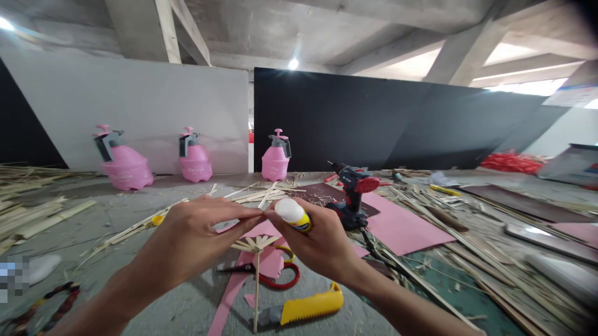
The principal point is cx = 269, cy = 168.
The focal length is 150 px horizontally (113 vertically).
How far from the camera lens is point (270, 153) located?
0.658 metres

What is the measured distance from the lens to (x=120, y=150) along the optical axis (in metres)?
0.513

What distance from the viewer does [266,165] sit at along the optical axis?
2.247 ft

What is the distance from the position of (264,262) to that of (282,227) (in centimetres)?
23.7

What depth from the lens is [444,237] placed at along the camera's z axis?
1.305 ft

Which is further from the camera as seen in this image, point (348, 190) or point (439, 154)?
point (439, 154)

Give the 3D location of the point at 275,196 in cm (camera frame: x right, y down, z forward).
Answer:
(2.4, 15.0, 58.1)

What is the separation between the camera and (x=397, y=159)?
91.2 centimetres

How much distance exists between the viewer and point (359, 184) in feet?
1.102

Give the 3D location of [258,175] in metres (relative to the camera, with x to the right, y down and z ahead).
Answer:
(-0.058, 0.053, 0.783)

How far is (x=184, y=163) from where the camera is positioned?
60.6 centimetres

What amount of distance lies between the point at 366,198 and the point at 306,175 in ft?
1.038

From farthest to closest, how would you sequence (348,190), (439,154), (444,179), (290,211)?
1. (439,154)
2. (444,179)
3. (348,190)
4. (290,211)

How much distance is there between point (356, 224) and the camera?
399mm

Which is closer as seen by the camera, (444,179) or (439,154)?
(444,179)

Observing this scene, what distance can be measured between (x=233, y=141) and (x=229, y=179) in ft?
0.818

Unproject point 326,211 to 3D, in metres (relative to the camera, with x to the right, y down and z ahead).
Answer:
(0.061, 0.063, 0.157)

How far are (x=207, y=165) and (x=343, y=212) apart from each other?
0.572 metres

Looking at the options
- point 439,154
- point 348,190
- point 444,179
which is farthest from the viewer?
point 439,154

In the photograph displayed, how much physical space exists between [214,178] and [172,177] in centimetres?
20.3

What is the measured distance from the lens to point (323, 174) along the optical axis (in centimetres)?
83.0

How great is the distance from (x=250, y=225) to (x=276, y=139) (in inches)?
20.94
